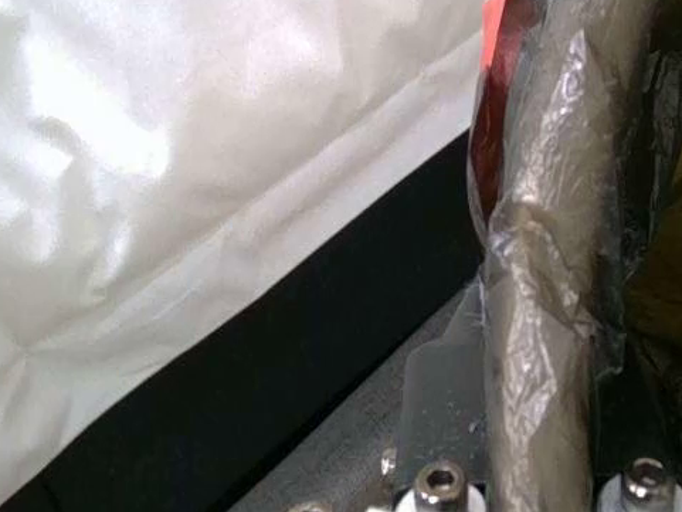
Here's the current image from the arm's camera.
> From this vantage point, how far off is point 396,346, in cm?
48.4cm.
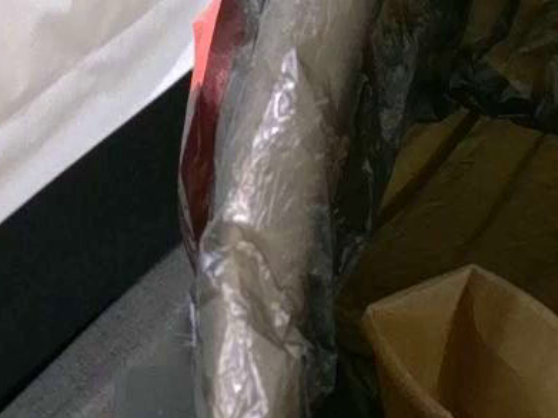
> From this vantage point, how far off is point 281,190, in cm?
10.7cm.
